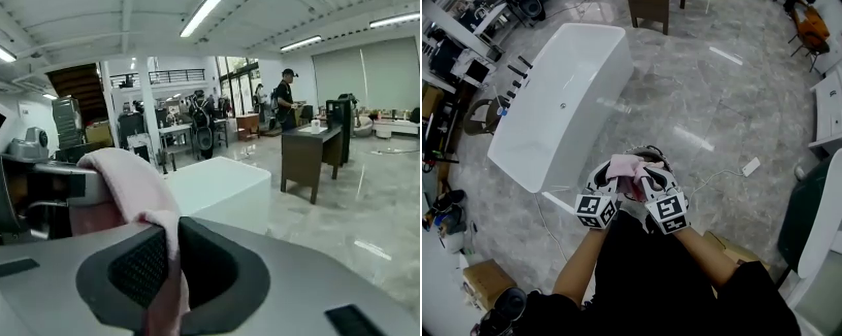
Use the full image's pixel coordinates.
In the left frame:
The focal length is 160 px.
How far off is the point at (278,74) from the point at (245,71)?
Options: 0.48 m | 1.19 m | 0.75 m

1.19 m

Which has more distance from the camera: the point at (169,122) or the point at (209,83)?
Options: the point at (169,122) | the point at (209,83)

the point at (209,83)

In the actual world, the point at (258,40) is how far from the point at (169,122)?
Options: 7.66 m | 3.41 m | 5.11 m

3.41 m

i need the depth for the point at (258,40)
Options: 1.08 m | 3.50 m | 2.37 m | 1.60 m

3.50 m

